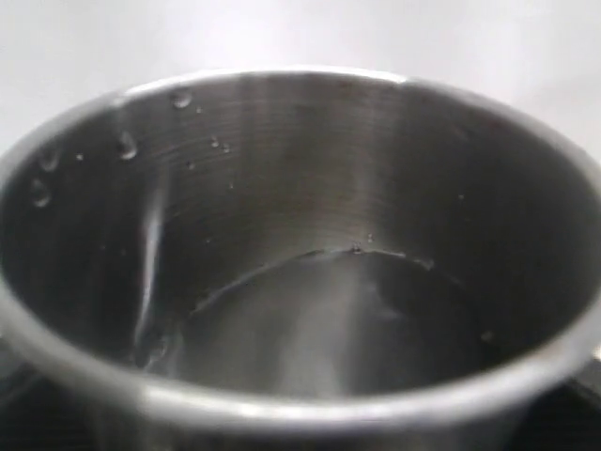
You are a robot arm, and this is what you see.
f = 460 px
depth of pixel (57, 59)

about 235 mm

how far is it pixel (136, 23) to pixel (58, 77)

about 48 mm

Between pixel (519, 76) and pixel (57, 59), how far is it?

about 313 mm

am i right that pixel (351, 55) is further from camera than pixel (519, 76)

no

